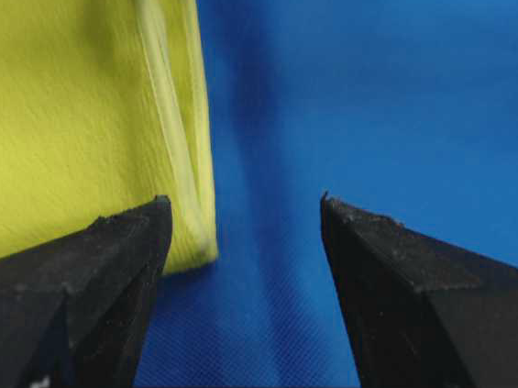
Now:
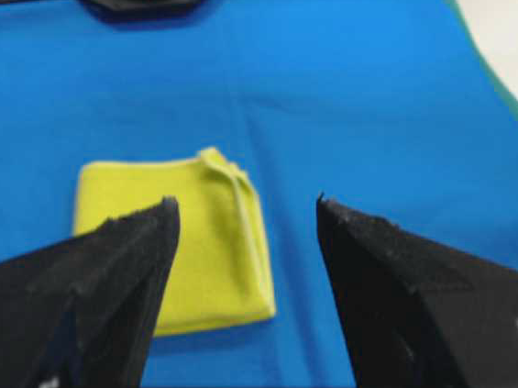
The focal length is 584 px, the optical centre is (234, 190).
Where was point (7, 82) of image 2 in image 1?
out of view
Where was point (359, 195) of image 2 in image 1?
out of view
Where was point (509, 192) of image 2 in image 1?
out of view
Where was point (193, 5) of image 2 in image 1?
out of view
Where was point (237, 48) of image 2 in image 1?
out of view
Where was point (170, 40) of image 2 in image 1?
out of view
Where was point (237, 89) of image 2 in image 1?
out of view
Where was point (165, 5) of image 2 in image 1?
out of view
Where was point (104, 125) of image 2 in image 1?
out of view
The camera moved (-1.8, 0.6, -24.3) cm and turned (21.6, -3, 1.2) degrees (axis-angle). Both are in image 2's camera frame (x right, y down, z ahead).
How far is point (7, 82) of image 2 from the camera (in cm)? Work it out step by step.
In image 1: out of view, so can't triangulate
Depth by eye ≈ 58.2 cm
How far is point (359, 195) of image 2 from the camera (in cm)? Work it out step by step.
In image 1: out of view, so can't triangulate
Depth by eye ≈ 48.1 cm
